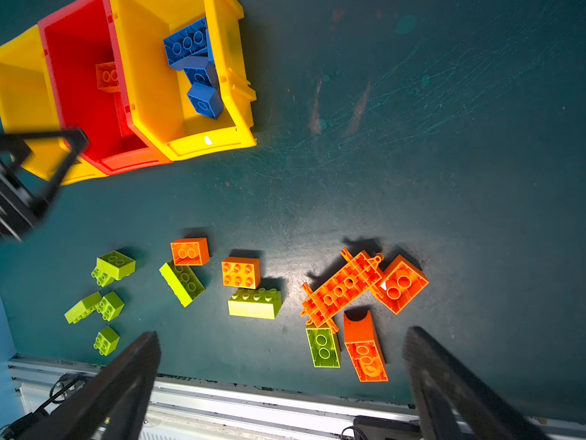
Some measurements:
you're the gripper. is the loose orange brick at <240, 272> less than 10 cm from your fingertips?
Answer: no
